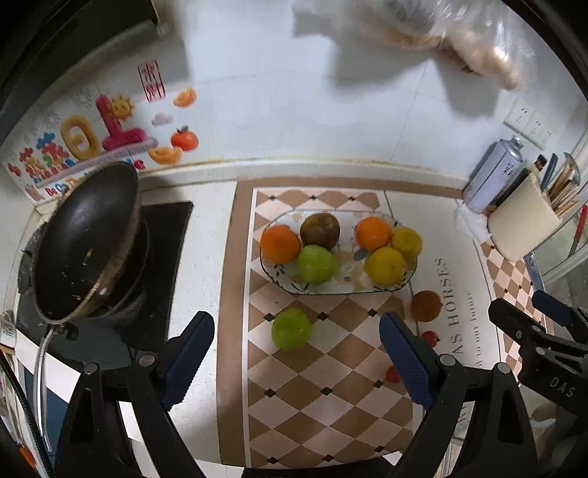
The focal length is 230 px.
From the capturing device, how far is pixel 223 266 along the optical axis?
383mm

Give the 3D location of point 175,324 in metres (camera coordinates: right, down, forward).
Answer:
(-0.205, 0.126, 0.330)

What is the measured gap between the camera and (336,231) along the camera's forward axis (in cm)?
35.8

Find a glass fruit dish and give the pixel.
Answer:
[411,270]

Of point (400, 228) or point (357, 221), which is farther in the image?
point (357, 221)

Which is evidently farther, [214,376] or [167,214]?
[167,214]

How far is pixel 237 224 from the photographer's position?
0.425m

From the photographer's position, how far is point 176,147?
398mm

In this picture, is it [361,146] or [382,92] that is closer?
[382,92]

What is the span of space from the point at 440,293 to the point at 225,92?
0.540 meters

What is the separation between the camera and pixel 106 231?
1.100ft

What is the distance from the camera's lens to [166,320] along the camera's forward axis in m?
0.326

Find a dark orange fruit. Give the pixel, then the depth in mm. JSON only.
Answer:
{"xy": [425, 305], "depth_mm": 313}

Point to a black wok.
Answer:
[84,242]

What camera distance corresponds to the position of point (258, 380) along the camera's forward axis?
0.296m

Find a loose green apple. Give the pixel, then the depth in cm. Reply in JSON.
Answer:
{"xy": [290, 329], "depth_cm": 29.1}

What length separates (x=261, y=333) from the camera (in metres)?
0.332

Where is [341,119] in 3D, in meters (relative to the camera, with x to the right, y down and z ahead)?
(0.088, -0.247, 0.370)

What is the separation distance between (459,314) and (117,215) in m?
0.700

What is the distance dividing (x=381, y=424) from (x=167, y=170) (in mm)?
665

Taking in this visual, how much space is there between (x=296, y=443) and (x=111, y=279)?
1.171 feet
